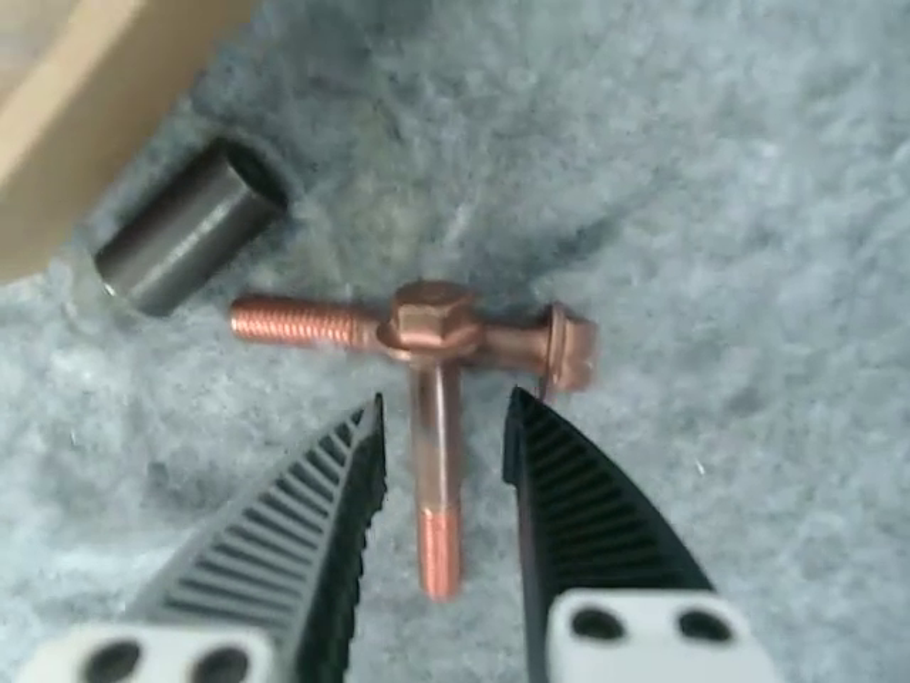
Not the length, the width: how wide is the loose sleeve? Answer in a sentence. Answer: To grasp the loose sleeve, the gripper must open about 0.8 inches.
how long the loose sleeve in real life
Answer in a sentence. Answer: The estimated length of the loose sleeve is 1.5 inches.
